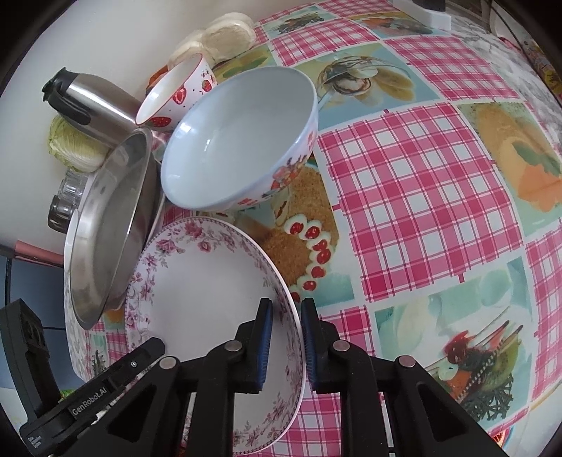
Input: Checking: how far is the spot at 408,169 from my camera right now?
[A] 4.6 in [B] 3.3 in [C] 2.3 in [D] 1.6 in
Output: [A]
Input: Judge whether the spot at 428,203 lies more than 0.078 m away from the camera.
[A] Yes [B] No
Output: [A]
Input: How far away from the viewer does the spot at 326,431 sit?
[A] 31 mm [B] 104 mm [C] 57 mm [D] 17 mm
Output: [B]
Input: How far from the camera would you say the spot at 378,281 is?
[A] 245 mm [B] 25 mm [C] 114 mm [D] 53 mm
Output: [C]
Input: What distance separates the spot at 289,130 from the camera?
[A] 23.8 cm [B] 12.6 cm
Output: [B]
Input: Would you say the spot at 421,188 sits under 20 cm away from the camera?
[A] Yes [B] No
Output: [A]
